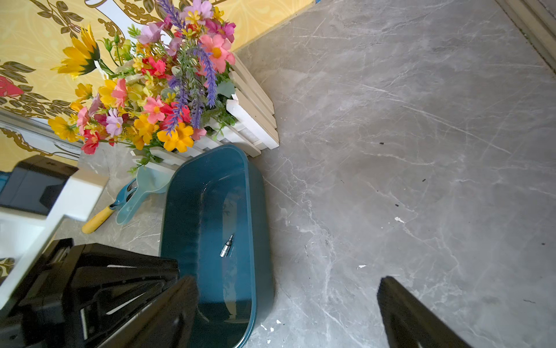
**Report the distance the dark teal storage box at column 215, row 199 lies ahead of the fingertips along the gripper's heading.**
23.9 centimeters

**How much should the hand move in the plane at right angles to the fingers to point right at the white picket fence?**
5.1 centimeters to the left; 0.2 centimeters up

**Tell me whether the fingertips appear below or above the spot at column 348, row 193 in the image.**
below

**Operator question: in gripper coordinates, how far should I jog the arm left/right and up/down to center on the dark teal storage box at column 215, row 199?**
13.0 centimeters to the left; 11.2 centimeters down

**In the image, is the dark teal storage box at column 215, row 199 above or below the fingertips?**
above

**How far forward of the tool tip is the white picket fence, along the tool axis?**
24.1 centimeters

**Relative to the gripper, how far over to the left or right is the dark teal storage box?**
13.0 centimeters to the left

